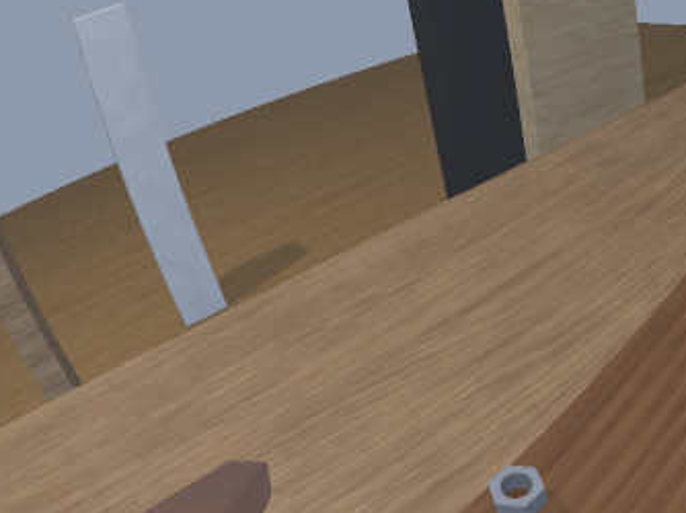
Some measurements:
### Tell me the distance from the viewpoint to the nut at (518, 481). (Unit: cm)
About 20.6 cm from the camera.

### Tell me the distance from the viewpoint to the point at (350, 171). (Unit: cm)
About 256.6 cm from the camera.

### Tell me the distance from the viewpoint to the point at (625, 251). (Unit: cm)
About 32.9 cm from the camera.

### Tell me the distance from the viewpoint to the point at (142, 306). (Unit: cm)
About 192.3 cm from the camera.

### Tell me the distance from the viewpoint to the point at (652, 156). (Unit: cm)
About 43.6 cm from the camera.

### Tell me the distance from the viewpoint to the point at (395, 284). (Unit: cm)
About 37.3 cm from the camera.

